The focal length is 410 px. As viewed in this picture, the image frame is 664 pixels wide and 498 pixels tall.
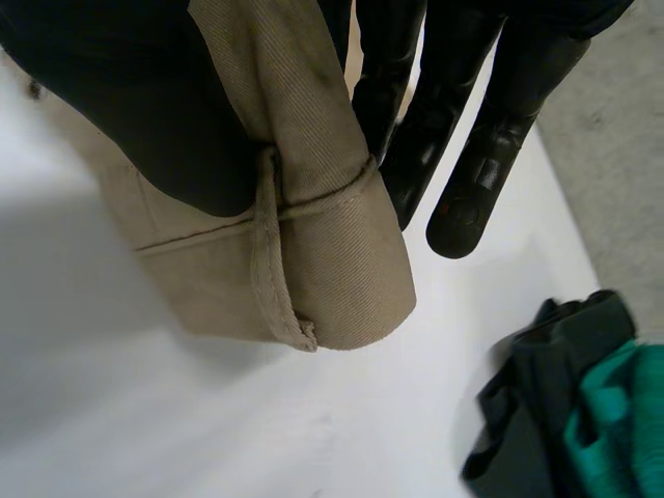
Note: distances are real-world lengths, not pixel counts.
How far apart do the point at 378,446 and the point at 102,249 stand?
180 millimetres

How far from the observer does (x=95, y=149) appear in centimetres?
17.7

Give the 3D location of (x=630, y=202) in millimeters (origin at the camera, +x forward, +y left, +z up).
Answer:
(577, -430, 61)

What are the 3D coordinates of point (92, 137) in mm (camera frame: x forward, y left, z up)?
(177, 103, 47)

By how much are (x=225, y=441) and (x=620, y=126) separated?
0.649 meters

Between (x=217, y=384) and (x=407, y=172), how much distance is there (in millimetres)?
126

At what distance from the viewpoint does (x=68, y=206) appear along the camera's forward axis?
165 millimetres

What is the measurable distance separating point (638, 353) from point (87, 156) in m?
0.445

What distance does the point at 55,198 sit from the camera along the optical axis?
0.534 feet

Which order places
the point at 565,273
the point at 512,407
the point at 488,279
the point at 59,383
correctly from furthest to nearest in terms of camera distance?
the point at 565,273 → the point at 488,279 → the point at 512,407 → the point at 59,383

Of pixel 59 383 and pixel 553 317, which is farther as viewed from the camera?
pixel 553 317

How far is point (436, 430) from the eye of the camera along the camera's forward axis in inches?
10.69

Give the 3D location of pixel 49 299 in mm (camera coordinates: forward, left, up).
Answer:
(151, 104, -20)

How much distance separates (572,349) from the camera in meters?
0.332

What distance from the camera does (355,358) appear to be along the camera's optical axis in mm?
243

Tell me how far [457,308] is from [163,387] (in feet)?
0.771

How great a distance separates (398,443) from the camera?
0.808 feet

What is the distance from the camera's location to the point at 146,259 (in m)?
0.174

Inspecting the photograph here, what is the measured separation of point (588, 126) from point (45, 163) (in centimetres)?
67.0

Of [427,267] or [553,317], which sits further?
[553,317]

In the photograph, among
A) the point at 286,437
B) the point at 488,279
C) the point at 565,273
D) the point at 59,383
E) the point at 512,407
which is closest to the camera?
the point at 59,383

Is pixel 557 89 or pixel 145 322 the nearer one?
pixel 145 322

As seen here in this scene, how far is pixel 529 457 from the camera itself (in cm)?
27.5
